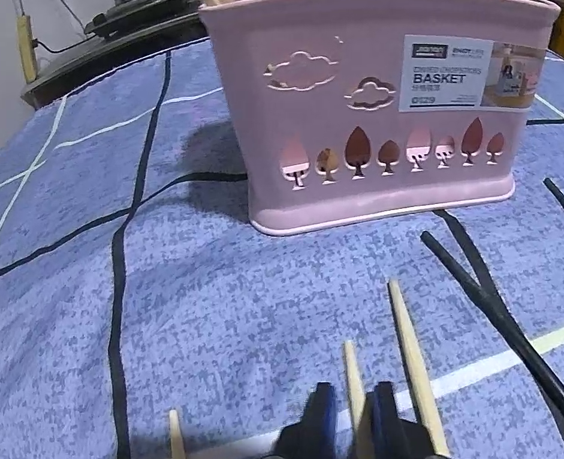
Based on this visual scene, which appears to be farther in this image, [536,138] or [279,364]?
[536,138]

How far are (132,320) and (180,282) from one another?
0.094 ft

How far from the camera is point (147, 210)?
206mm

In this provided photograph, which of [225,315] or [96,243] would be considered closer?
[225,315]

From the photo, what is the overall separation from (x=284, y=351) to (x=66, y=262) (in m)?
0.15

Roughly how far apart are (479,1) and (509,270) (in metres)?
0.12

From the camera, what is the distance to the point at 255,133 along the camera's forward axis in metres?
0.15

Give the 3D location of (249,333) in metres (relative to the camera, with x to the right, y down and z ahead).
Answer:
(-0.014, 0.040, 0.142)

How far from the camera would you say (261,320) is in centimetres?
14.5

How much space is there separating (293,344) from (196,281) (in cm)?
5.5

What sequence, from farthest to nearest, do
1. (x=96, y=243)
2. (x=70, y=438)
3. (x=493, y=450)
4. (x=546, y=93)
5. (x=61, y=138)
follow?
(x=61, y=138) → (x=546, y=93) → (x=96, y=243) → (x=70, y=438) → (x=493, y=450)

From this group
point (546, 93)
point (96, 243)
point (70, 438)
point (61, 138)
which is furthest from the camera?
point (61, 138)

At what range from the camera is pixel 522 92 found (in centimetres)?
13.3

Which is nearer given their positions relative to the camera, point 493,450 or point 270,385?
point 493,450

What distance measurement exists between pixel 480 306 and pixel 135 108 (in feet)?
1.14

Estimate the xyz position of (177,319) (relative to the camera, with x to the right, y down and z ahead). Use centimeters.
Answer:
(-4.6, 3.7, 15.1)

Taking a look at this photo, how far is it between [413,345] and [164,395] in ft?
0.32

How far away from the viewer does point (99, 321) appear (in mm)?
158

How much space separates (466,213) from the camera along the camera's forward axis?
0.17m

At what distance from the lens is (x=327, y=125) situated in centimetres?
14.5

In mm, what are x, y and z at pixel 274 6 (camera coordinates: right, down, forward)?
(-6, -76, 109)

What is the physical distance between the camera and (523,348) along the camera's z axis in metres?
0.11

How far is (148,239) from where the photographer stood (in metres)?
0.19
